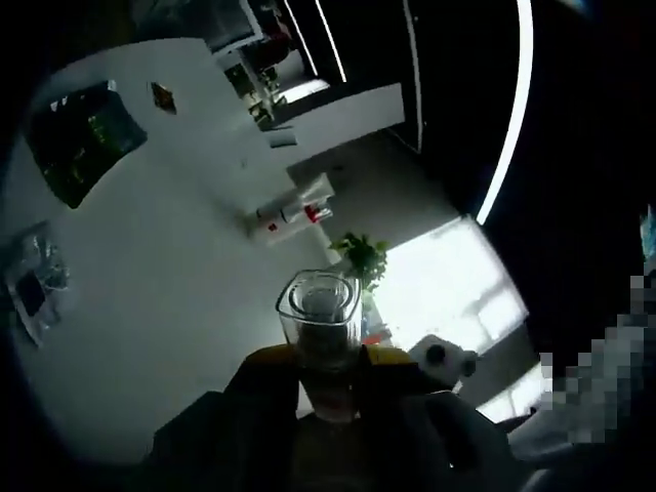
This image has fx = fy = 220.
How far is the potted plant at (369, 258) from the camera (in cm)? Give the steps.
Actual size: about 35.0 cm
Opposite edges: (348, 231), (382, 276)
Size in the image = sqrt((382 - 348)^2 + (276 - 231)^2) = 56 px
Distance from the camera = focal length * actual size / size in the image = 220 * 35.0 / 56 = 137.5 cm
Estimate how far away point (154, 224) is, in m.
0.170
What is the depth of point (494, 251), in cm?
236.1
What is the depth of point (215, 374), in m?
0.166
